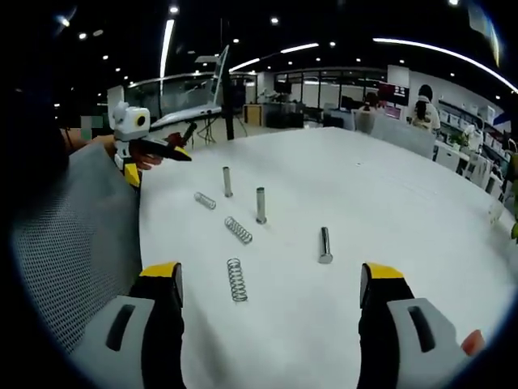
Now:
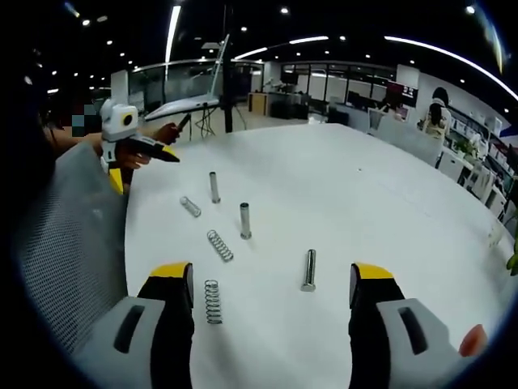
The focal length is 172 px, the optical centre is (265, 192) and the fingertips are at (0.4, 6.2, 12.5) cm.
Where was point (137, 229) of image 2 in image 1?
[152, 224]
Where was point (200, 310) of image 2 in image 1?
[221, 291]
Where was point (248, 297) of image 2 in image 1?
[269, 273]
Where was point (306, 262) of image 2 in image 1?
[320, 238]
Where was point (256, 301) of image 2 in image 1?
[278, 275]
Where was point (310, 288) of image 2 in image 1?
[327, 259]
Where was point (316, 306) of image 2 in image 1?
[333, 277]
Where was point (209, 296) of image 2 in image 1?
[232, 274]
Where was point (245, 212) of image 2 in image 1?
[261, 196]
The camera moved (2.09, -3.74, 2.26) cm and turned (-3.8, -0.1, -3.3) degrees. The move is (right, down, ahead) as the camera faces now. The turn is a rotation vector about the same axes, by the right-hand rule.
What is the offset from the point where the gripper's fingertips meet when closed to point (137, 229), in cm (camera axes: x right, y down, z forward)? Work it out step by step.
Same point in image 1: (152, 224)
Lens distortion: too large to triangulate
Estimated depth: about 23.6 cm
Right of the camera: about -22.2 cm
Down from the camera: about 6.5 cm
Offset = (right, down, depth) - fingertips = (-22.2, 6.5, 23.6) - (0.4, 6.2, 12.5) = (-22.6, 0.3, 11.1) cm
Would closing now pinch that exact spot? no
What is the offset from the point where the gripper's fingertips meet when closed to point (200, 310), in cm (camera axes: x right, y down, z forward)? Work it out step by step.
Same point in image 1: (221, 291)
Lens distortion: too large to triangulate
Estimated depth: about 14.8 cm
Right of the camera: about -7.2 cm
Down from the camera: about 13.1 cm
Offset = (right, down, depth) - fingertips = (-7.2, 13.1, 14.8) - (0.4, 6.2, 12.5) = (-7.6, 6.9, 2.3) cm
Would closing now pinch that exact spot? no
